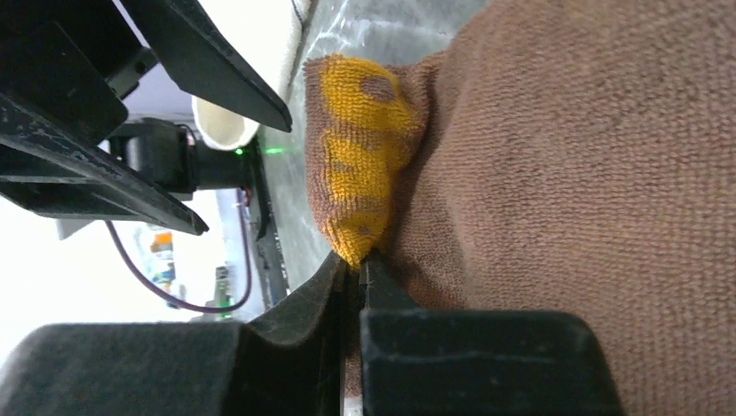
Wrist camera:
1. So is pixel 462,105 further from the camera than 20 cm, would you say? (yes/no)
No.
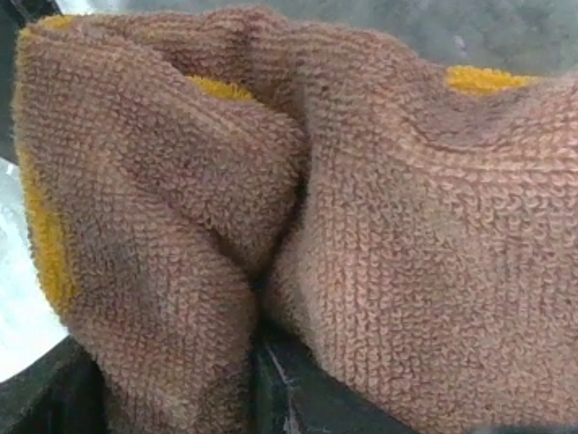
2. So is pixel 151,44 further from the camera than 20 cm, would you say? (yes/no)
No.
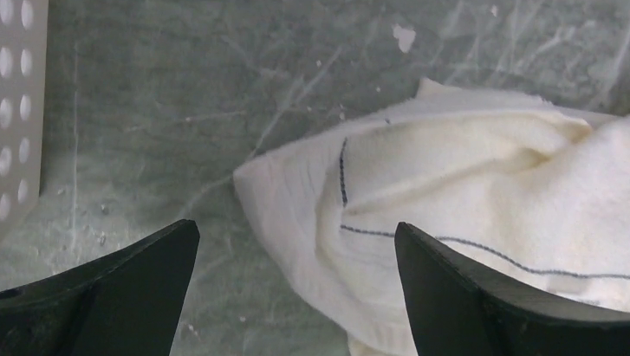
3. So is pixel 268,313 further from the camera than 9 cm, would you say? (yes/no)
Yes.
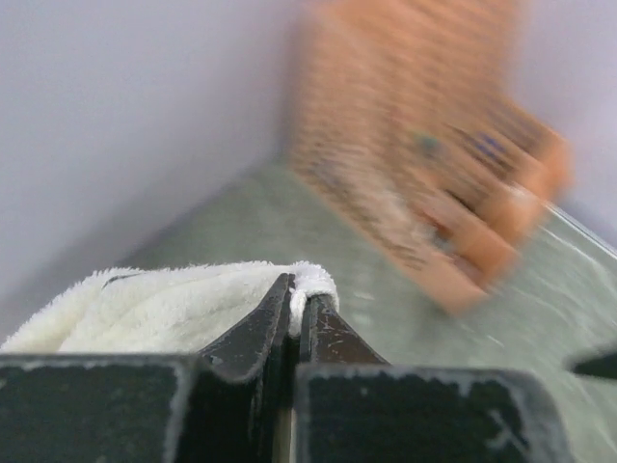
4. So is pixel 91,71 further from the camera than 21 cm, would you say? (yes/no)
Yes.
